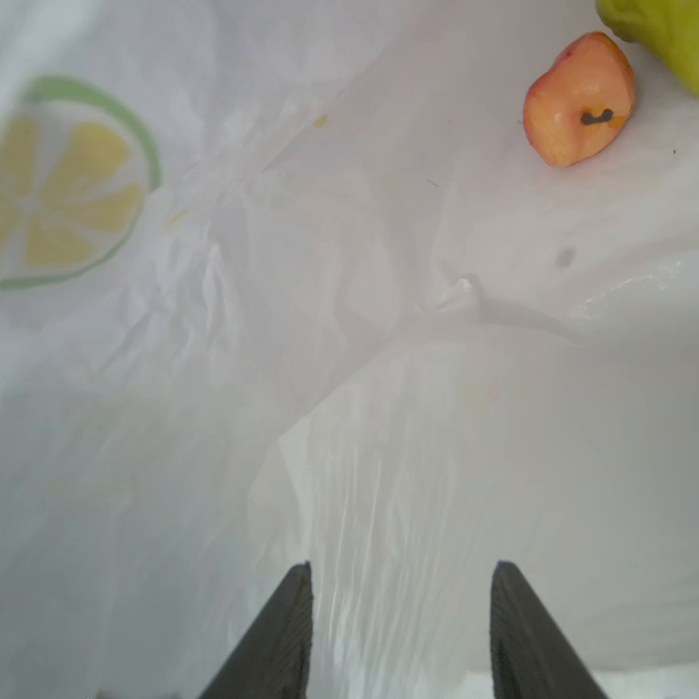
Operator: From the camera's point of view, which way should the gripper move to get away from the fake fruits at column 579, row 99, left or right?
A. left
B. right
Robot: A
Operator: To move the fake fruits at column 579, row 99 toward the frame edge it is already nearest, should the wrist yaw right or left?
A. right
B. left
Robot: B
